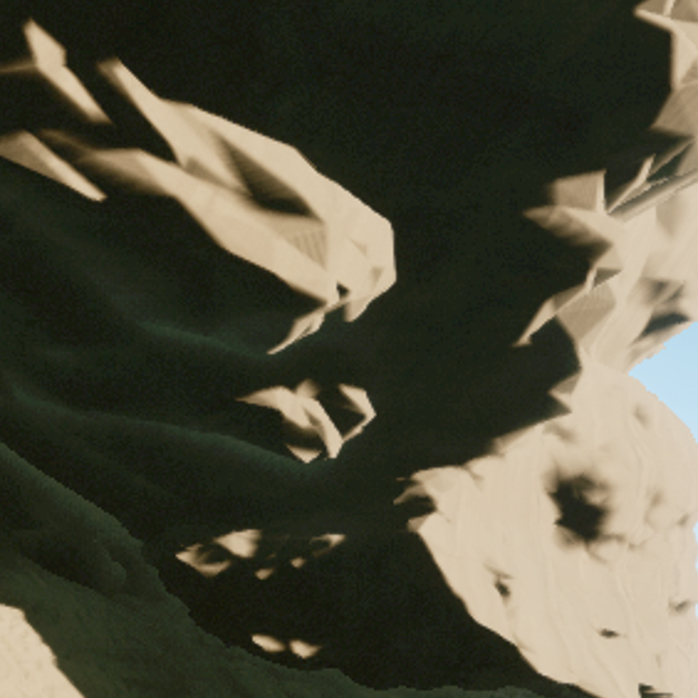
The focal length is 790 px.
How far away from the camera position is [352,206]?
45.6 ft

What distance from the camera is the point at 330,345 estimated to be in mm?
17206

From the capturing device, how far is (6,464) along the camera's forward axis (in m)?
55.2

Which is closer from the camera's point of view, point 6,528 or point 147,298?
point 147,298

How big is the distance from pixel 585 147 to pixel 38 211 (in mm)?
10701

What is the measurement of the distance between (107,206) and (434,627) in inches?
430

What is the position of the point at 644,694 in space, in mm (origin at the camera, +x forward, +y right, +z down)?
(19479, 7571, 8891)

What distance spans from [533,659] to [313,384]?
747 cm

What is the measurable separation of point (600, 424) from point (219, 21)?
16.8 m

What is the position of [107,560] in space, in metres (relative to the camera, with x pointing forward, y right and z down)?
(44.48, -13.96, 12.40)

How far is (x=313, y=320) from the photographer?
47.8 feet

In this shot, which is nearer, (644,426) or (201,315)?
(201,315)

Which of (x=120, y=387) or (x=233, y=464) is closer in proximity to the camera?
(x=120, y=387)

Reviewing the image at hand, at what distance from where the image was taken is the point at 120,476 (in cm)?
2092

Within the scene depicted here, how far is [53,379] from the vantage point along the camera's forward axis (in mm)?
16885

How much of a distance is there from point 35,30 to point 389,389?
1106 centimetres

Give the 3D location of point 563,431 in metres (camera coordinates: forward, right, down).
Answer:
(24.34, 6.59, 2.67)

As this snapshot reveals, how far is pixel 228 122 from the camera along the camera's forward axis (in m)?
13.9

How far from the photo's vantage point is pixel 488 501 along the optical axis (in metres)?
20.0

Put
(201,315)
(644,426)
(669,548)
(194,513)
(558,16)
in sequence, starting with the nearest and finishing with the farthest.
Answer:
1. (201,315)
2. (558,16)
3. (194,513)
4. (669,548)
5. (644,426)

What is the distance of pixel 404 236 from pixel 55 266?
6907 mm

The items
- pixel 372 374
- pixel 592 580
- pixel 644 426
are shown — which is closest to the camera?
pixel 372 374

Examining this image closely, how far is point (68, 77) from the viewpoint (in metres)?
12.6
